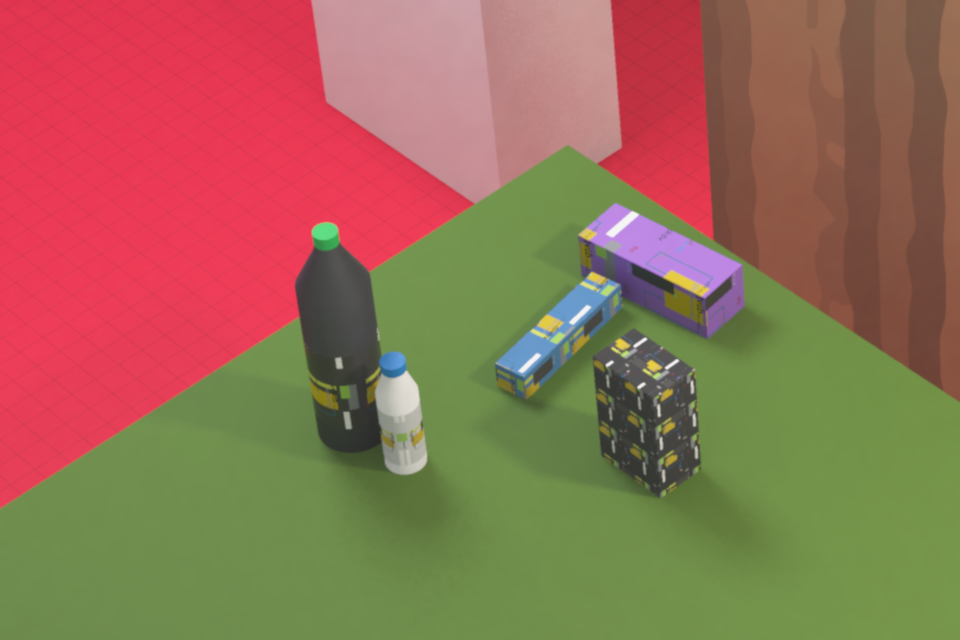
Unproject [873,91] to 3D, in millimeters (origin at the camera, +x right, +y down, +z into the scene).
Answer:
(491, -285, 4587)

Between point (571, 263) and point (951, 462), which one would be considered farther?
point (571, 263)

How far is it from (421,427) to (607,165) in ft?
5.414

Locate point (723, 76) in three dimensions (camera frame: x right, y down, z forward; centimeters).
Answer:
(32.0, -32.0, 483.6)

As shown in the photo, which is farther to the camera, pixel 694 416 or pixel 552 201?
pixel 552 201

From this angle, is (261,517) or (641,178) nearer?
(261,517)

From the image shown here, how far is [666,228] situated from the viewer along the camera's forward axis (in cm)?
448.6

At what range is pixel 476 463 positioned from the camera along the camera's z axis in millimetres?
4313

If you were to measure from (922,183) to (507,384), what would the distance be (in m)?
0.617

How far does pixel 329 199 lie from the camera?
586.2 cm

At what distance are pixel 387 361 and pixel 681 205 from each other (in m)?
1.633

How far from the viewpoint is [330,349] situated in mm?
4231

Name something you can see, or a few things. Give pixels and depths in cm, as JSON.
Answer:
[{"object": "bottle", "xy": [340, 343], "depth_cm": 422.3}]

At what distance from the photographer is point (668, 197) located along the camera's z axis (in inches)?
228.21

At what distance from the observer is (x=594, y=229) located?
14.749 ft

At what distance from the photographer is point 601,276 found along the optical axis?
4476mm

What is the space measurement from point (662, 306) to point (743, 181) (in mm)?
520

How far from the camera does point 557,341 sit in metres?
4.398
